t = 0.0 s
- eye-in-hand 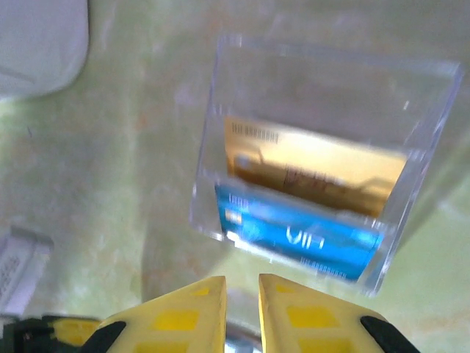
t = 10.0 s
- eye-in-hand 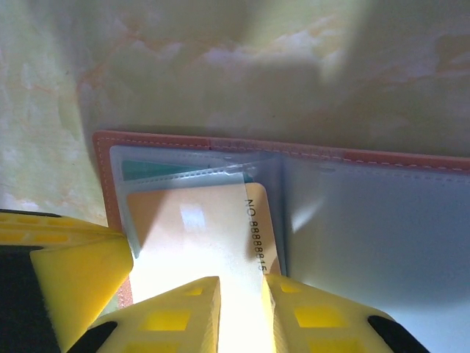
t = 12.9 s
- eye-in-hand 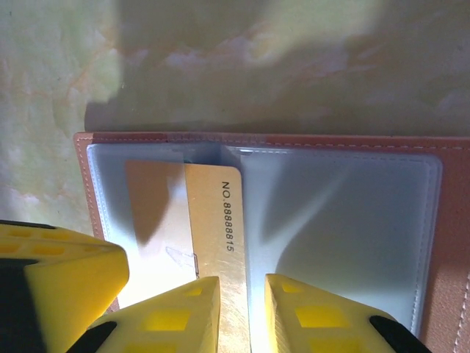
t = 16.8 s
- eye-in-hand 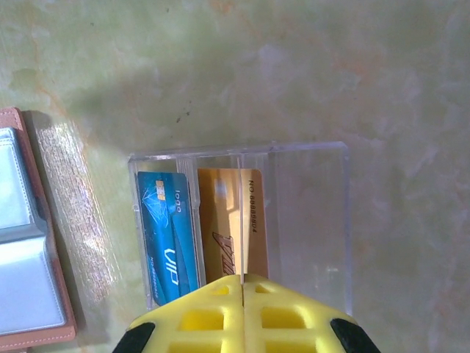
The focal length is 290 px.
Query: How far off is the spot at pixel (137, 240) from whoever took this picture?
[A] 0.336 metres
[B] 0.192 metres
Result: [B]
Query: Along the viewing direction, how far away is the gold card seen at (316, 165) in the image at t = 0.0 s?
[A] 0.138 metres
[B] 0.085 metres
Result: [A]
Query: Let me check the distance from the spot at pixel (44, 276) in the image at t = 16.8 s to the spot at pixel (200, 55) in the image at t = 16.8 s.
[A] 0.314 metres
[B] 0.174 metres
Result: [B]
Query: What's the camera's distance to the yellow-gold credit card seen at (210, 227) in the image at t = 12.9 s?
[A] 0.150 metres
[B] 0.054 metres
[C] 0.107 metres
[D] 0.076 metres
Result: [C]
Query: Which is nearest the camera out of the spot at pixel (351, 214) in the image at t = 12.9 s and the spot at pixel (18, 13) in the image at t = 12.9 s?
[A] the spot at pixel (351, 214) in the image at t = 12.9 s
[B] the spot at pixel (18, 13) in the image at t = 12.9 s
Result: [A]
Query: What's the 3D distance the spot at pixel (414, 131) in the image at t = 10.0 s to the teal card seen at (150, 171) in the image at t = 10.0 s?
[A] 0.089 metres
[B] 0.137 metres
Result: [A]
